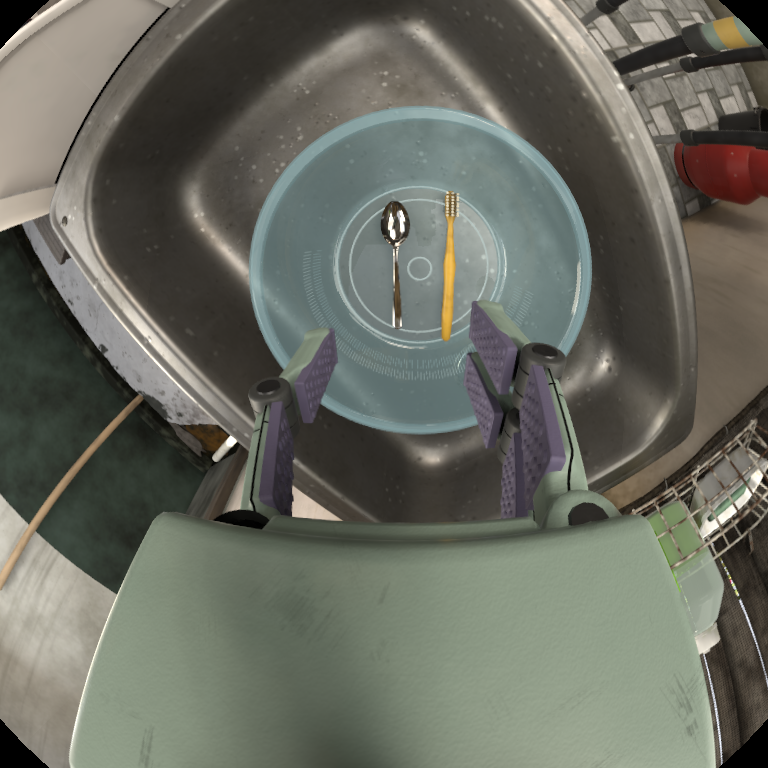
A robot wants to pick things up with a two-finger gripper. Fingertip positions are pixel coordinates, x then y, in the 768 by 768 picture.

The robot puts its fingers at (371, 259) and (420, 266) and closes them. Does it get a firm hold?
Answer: Yes

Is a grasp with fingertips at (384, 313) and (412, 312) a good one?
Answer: No

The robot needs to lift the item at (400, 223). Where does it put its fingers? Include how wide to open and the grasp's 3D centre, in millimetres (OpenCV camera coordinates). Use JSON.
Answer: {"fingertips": [[382, 266], [409, 267]], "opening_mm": 28, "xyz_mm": [13, -121, 301]}

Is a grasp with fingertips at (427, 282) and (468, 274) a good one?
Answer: Yes

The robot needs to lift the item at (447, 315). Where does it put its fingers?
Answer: [[432, 267], [464, 268]]

